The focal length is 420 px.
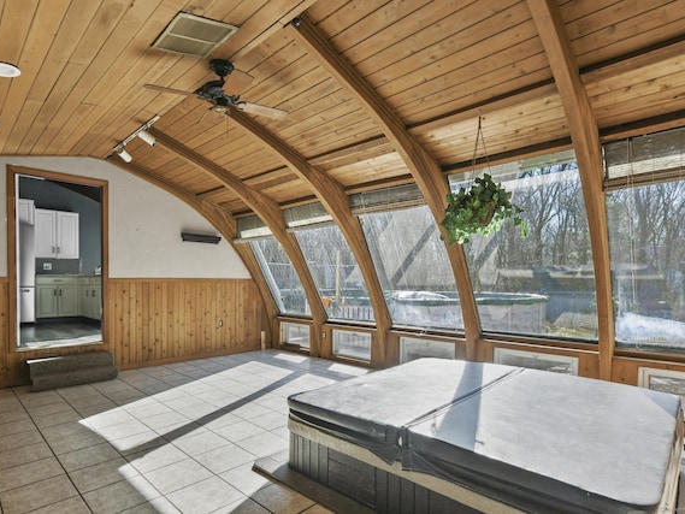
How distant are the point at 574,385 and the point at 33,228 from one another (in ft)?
30.4

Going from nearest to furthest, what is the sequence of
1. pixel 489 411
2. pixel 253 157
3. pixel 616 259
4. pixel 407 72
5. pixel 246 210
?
pixel 489 411 → pixel 407 72 → pixel 616 259 → pixel 253 157 → pixel 246 210

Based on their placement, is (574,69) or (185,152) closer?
(574,69)

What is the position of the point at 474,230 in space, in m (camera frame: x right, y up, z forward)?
(1.12, 0.22, 3.56)

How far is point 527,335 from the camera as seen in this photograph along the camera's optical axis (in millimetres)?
5016

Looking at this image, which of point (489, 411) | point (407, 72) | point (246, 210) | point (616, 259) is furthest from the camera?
point (246, 210)

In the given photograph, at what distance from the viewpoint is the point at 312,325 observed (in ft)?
24.9

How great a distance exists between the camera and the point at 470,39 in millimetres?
2955

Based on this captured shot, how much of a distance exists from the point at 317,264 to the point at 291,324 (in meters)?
1.58

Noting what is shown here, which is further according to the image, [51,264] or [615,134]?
[51,264]

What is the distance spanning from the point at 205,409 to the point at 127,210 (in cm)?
369

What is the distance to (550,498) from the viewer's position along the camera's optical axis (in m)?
1.79

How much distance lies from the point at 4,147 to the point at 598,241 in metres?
6.59

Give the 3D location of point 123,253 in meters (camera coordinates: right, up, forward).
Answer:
(-3.41, 0.06, 6.47)

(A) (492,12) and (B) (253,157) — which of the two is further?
(B) (253,157)

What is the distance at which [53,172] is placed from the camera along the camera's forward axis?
18.8ft

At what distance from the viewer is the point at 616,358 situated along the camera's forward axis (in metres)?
4.26

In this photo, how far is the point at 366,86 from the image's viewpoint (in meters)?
3.62

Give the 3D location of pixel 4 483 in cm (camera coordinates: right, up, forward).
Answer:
(-234, -157, 288)

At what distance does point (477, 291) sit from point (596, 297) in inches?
52.6

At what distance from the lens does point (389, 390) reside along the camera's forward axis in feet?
10.2

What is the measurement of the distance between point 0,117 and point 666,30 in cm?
530

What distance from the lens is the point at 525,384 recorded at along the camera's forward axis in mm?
3283
